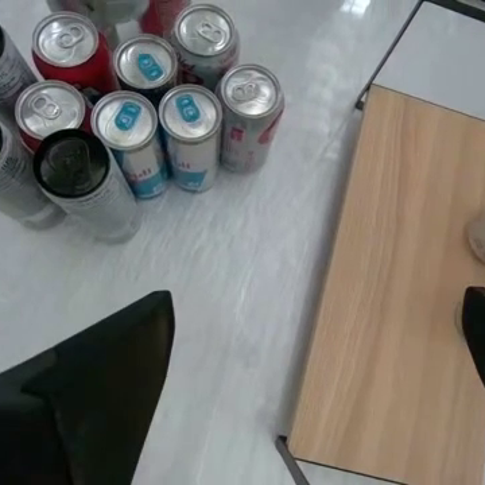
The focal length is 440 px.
Q: If a spotlight crossed the photo starting at the right edge, would it light the red-sided can at <70, 46> after or before lighting the centre?
A: After.
Q: If the Diet Coke can at <249, 92> were pushed straight toward the red-sided can at <70, 46>, which way would it move from the camera's view, right or left?
A: Left.
